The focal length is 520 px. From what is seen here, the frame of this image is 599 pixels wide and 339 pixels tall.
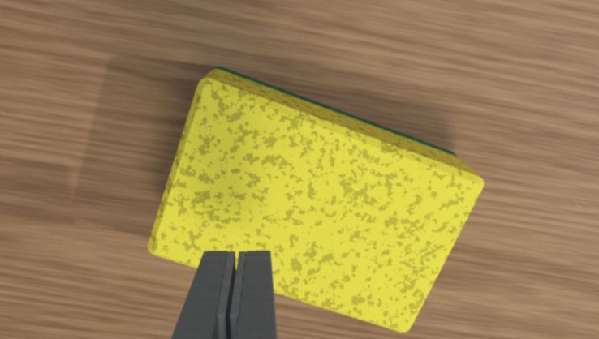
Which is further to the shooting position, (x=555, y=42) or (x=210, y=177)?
(x=555, y=42)

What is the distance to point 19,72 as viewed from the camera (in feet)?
0.588

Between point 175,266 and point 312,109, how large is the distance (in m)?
0.086

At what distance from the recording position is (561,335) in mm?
219

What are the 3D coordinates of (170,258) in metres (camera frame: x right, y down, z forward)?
(-0.042, 0.029, 0.168)

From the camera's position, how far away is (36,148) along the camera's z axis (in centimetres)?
18.8

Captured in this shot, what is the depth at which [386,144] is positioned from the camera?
16.0 cm

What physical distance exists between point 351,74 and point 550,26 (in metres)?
0.070

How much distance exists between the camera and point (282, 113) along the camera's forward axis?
0.154 m

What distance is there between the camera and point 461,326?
8.51 inches

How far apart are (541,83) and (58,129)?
173 mm

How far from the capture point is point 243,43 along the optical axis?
0.178 m

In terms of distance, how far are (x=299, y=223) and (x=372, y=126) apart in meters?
0.042

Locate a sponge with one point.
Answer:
[313, 199]

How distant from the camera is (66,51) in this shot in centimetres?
17.7

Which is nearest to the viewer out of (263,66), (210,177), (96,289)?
(210,177)

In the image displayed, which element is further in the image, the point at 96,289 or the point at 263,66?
the point at 96,289

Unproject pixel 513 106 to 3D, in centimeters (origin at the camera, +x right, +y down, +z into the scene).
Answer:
(7.7, -2.3, 18.8)
